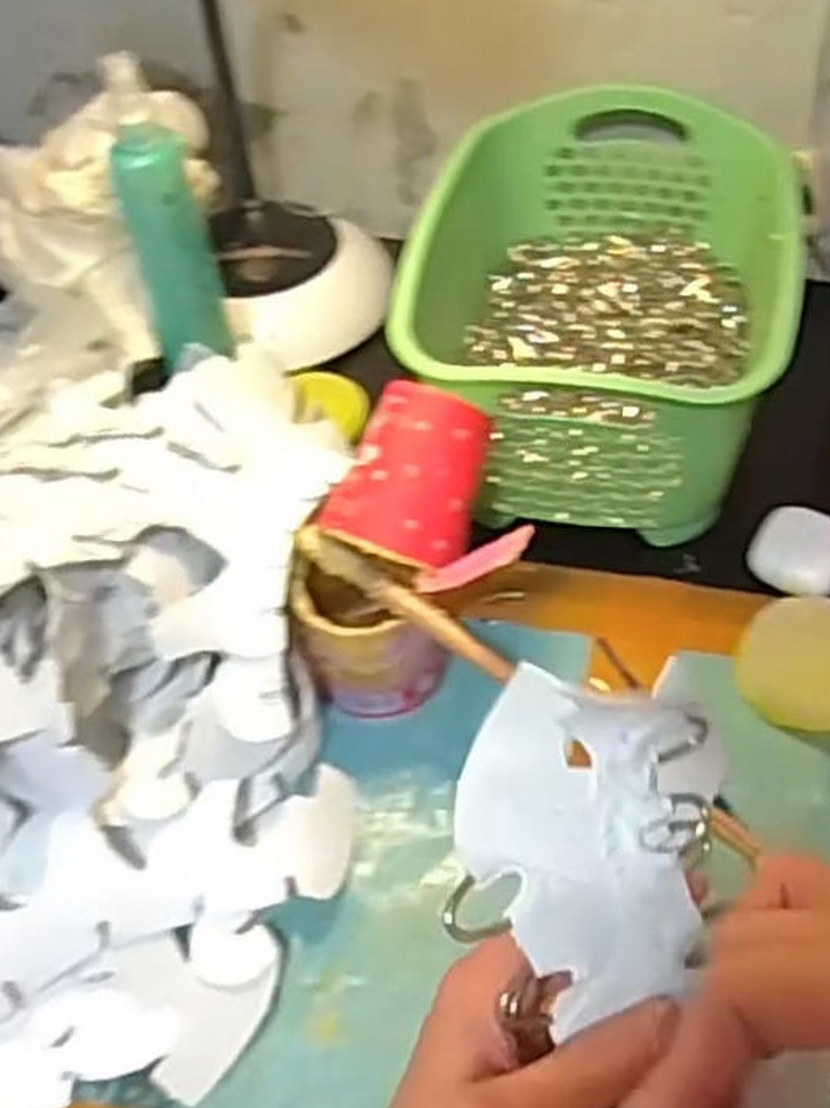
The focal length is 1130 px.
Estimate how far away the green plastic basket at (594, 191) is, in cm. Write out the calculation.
Opposite edges: (641, 83), (644, 540)
True size ≈ 25.2 cm
Size in pixels = √((644 - 641)² + (540 - 83)²) = 457 px
Distance from the camera = focal length · true size / size in pixels = 1130 · 25.2 / 457 = 62.3 cm
